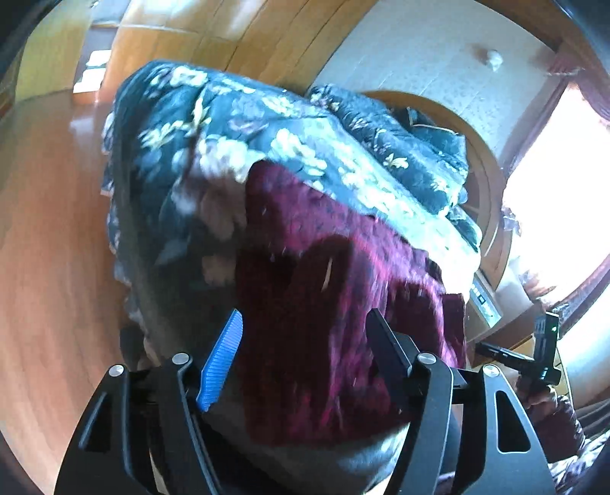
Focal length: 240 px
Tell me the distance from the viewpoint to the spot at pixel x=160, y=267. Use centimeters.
Approximately 23.0 centimeters.
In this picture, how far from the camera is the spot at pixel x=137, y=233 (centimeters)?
25.2 centimeters from the camera.
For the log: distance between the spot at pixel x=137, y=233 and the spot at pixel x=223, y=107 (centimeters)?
It's about 43.0 centimeters.
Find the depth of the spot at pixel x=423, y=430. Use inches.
1.6 inches or so.
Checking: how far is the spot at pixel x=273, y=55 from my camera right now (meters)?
Depth: 1.631 meters.
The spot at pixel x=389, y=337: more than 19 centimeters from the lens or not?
No.
